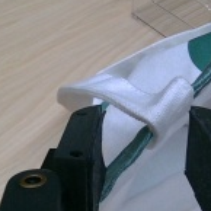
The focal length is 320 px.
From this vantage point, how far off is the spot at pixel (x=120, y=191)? 252 millimetres
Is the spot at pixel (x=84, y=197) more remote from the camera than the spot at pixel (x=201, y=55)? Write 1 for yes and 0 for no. 0
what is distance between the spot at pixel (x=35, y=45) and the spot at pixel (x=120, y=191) 209 millimetres
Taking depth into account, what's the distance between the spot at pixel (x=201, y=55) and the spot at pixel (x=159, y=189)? 143 millimetres
